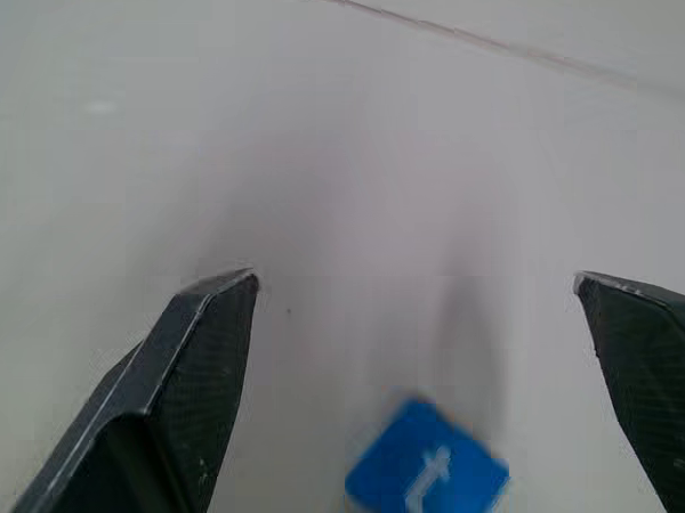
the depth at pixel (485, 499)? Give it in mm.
around 105mm

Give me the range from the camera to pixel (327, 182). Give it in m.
around 0.150m

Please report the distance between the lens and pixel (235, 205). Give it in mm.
around 140mm

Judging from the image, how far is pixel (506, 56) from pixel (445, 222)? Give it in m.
around 0.094m

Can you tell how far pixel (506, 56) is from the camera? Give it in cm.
around 19.2cm

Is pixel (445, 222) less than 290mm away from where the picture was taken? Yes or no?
yes

